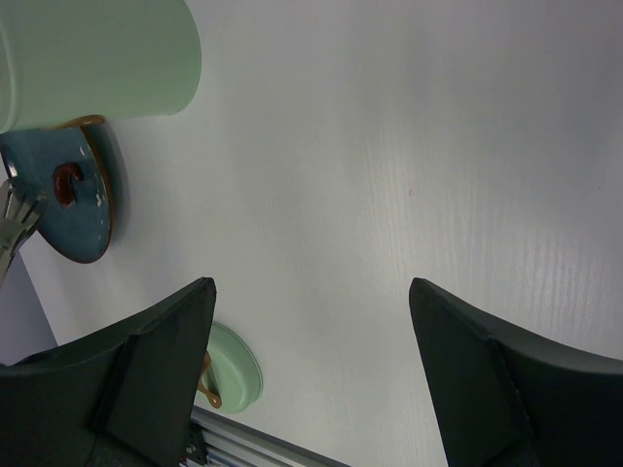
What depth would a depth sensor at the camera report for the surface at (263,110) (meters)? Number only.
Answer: 0.291
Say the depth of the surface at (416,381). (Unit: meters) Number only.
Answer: 0.307
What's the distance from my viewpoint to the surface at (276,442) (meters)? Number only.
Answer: 0.442
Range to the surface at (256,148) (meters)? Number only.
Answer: 0.307
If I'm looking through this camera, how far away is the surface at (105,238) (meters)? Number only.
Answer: 0.424
